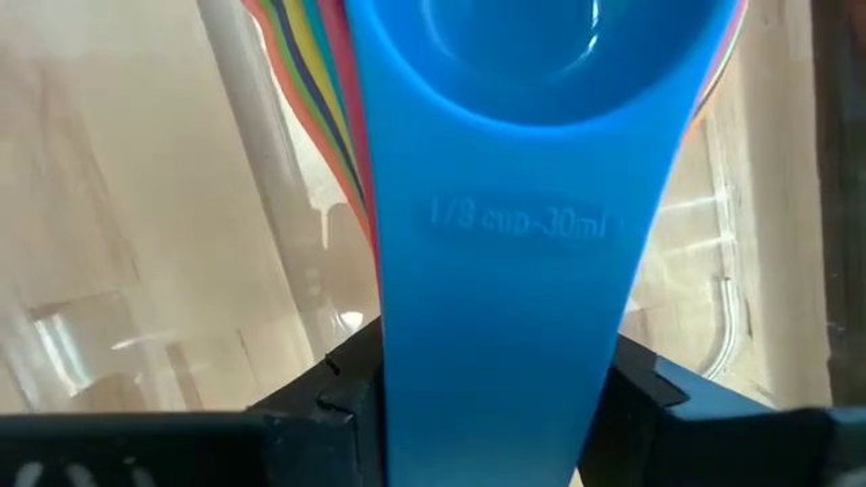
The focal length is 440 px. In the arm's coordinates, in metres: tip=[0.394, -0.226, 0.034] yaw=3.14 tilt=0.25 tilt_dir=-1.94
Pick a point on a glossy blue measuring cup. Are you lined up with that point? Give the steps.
Glossy blue measuring cup: at (531, 95)
Going straight down, the gripper lands at: (482, 319)
Gap right in the picture: about -0.003 m
Gap up in the picture: about 0.044 m
Picture right, in the arm's axes = (cos(yaw), sin(yaw)) = (cos(3.14), sin(3.14)) = (-1.000, 0.002)
Picture up, in the arm's axes = (-sin(yaw), cos(yaw)) = (-0.002, -1.000)
Move = gap right * picture right + gap up * picture up = -0.003 * (-1.000, 0.002) + 0.044 * (-0.002, -1.000) = (0.003, -0.044) m
Goal = tip + move = (0.394, -0.226) + (0.003, -0.044) = (0.397, -0.270) m
Length of the move = sqrt(0.003^2 + (-0.044)^2) = 0.044 m
Lined up (within 0.02 m)? 0.044 >= 0.02, so no
